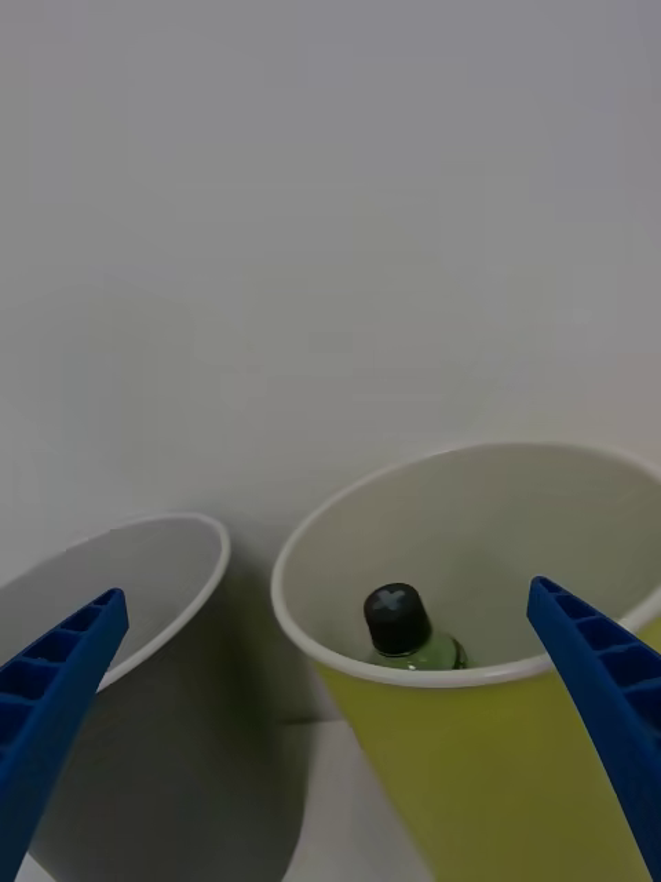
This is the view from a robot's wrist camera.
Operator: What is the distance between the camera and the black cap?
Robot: 26.4 centimetres.
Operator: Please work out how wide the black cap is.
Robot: 2.9 centimetres.
